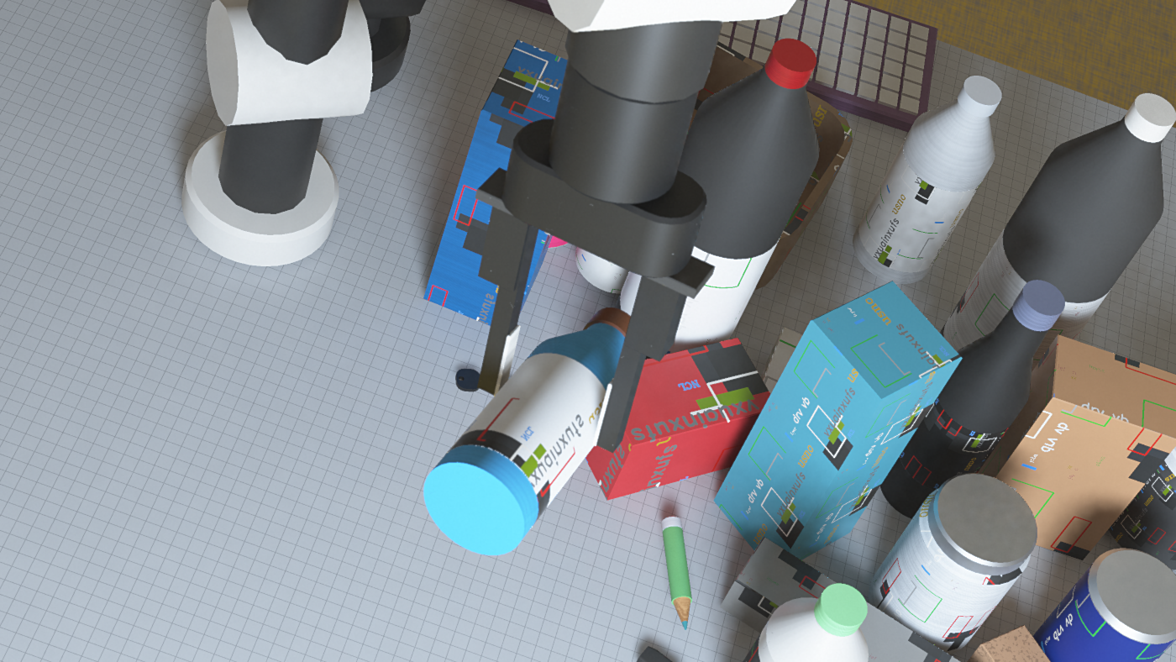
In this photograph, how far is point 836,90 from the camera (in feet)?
5.974

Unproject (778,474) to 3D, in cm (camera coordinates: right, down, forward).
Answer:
(13.0, 9.8, 146.8)

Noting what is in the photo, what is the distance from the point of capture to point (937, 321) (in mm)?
1706

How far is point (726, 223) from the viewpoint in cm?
145.0

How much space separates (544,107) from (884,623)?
0.421m

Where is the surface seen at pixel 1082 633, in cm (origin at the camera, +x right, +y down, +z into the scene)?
(33.5, 20.5, 145.5)

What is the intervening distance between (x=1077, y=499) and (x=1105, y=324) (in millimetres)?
254

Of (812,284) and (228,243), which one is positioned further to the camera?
(812,284)

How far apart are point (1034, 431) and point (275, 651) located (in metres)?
0.543

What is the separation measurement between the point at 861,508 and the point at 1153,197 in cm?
29.6

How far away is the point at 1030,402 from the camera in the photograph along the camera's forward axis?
151.9cm

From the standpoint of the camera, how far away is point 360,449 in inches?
58.83

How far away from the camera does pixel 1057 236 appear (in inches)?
58.87

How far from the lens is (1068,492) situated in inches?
60.62

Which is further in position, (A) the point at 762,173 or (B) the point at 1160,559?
(B) the point at 1160,559

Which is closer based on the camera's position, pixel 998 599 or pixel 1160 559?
pixel 998 599

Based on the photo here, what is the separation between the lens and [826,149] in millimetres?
1750
